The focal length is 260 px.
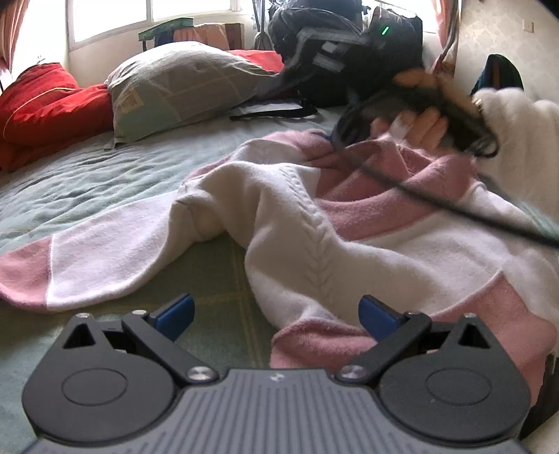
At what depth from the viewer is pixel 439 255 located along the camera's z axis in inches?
8.07

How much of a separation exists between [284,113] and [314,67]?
38.0cm

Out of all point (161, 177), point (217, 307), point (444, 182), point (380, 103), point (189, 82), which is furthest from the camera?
point (189, 82)

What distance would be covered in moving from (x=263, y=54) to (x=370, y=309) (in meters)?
1.04

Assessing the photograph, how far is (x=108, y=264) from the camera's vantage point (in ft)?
0.65

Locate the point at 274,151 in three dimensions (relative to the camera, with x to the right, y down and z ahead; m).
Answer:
(-0.002, -0.093, 0.280)

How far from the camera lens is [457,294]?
169mm

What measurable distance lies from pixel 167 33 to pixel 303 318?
1.93 m

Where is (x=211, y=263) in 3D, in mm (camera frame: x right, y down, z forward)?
(-53, 23, 206)

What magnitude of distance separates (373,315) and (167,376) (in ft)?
0.32

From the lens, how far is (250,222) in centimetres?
20.5

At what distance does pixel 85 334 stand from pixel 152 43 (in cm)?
201.9

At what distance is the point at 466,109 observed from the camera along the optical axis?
168mm

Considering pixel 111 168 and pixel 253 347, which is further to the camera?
pixel 111 168

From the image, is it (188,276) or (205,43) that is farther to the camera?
(205,43)

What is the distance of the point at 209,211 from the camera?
0.20 meters

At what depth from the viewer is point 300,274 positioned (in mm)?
169

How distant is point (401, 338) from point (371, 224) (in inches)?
6.38

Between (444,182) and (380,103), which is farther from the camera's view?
(444,182)

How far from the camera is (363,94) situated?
218mm

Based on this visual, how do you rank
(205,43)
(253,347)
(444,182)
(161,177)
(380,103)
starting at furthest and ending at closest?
(205,43) > (161,177) > (444,182) > (380,103) > (253,347)

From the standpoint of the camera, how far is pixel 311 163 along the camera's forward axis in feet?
0.95

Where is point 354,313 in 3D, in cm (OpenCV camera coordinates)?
(5.1, 5.2, 16.3)
